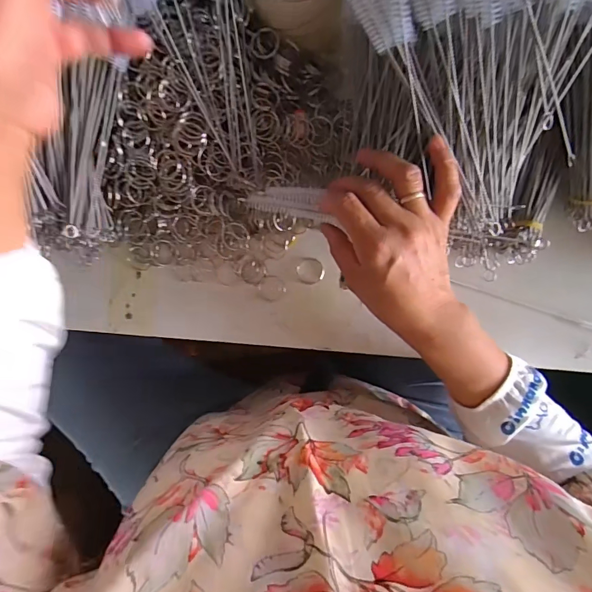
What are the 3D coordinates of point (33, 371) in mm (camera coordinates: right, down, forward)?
(-167, 48, 257)

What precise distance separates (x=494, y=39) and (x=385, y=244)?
138 millimetres

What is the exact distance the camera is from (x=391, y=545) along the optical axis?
18.6 centimetres

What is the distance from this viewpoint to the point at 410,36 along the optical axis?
0.26m

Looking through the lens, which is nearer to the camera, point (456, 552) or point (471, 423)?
point (456, 552)

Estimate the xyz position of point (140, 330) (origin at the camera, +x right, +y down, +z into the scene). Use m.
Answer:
(-0.150, 0.033, 0.389)

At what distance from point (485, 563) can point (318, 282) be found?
0.24 meters

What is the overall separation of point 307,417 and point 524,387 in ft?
0.53

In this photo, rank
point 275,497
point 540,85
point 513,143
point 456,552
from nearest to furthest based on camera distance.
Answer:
point 456,552 < point 275,497 < point 540,85 < point 513,143

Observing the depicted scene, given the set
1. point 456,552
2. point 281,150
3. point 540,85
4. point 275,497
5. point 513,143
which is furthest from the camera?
point 281,150

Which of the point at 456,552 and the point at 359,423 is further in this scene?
the point at 359,423

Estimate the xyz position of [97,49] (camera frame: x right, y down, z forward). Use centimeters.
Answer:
(-11.4, -14.1, 23.1)

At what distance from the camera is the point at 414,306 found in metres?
0.29

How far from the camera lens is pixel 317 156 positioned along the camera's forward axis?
363 mm

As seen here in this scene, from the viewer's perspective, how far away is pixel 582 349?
0.35m

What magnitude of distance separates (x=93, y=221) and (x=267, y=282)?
0.16 metres

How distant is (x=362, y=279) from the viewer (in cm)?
30.0

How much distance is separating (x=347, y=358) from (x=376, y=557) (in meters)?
0.27

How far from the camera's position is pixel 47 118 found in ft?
0.66

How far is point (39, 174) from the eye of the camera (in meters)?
0.33

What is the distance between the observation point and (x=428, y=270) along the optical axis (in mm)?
287

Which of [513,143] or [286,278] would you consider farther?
[286,278]

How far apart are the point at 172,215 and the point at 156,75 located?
0.369 ft
